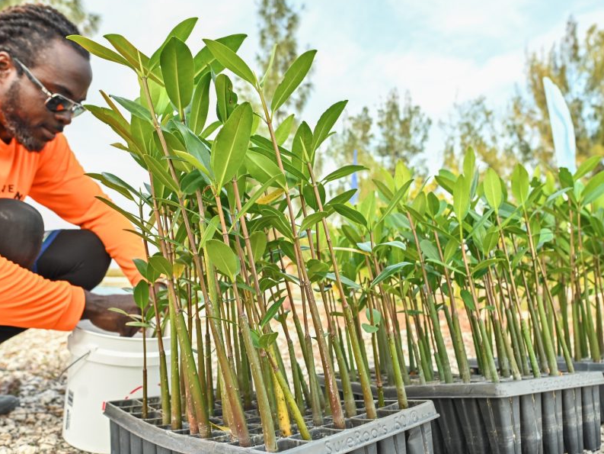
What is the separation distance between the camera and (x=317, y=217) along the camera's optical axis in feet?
2.63

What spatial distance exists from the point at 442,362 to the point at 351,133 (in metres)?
6.19

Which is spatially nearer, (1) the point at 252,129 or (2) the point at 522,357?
(1) the point at 252,129

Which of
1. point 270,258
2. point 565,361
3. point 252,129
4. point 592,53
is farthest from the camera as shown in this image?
point 592,53

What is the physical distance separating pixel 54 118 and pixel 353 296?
1.04 metres

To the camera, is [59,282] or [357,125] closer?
[59,282]

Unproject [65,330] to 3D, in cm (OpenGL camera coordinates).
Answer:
(-58, -25, -136)

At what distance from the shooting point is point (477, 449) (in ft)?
3.65

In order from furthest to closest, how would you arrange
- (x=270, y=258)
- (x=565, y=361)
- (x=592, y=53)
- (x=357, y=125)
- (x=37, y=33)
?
(x=592, y=53), (x=357, y=125), (x=37, y=33), (x=565, y=361), (x=270, y=258)

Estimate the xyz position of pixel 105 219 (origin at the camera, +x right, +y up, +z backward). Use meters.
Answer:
(-0.65, 0.03, -1.84)

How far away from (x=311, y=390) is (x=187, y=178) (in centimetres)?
39

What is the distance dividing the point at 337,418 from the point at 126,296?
29.7 inches

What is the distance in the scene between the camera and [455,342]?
119 centimetres

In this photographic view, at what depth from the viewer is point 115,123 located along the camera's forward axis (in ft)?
2.69

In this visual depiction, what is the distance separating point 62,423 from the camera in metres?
1.56

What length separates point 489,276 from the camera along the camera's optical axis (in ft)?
3.99

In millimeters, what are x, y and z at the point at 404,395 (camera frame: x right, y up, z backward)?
(168, -278, -926)

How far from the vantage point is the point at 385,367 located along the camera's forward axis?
4.35 feet

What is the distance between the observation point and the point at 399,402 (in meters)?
0.92

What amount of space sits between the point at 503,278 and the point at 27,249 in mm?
1219

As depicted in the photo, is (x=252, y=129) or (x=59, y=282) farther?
(x=59, y=282)

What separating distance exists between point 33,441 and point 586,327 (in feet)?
4.86

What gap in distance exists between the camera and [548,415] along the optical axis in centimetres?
112
